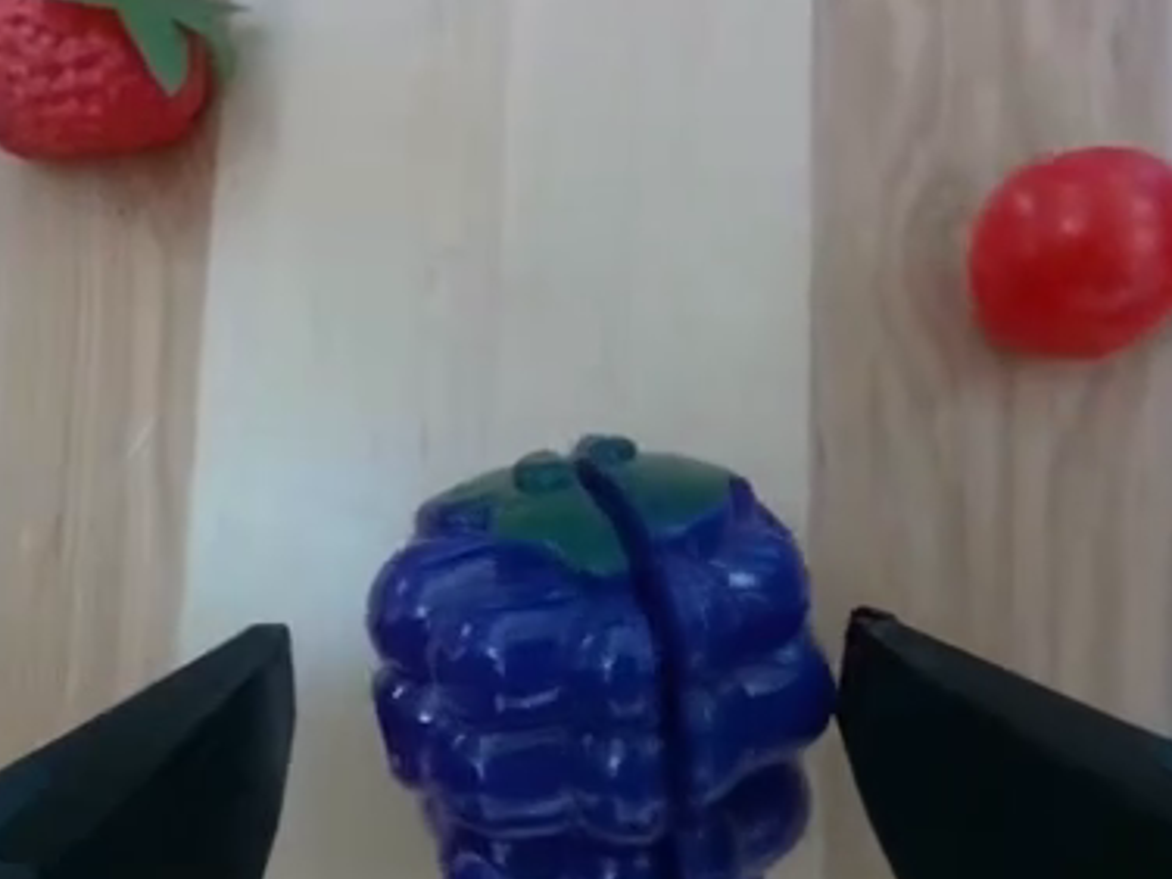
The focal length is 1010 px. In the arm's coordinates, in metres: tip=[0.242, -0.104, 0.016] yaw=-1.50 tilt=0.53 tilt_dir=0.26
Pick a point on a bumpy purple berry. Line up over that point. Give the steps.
Bumpy purple berry: at (596, 715)
Spot straight below the gripper: (558, 663)
Gap right in the picture ~ 0.004 m
Gap up in the picture ~ -0.004 m
Picture right, in the arm's axes = (cos(yaw), sin(yaw)) = (cos(-1.50), sin(-1.50)) = (0.071, -0.997)
Picture up, in the arm's axes = (-sin(yaw), cos(yaw)) = (0.997, 0.071)
Move = gap right * picture right + gap up * picture up = 0.004 * (0.071, -0.997) + (-0.004) * (0.997, 0.071) = (-0.004, -0.004) m
New position = tip + move = (0.242, -0.104) + (-0.004, -0.004) = (0.238, -0.108) m
Length of the move = sqrt((-0.004)**2 + (-0.004)**2) = 0.006 m
Already lined up (within 0.02 m)? 0.006 < 0.02, so yes
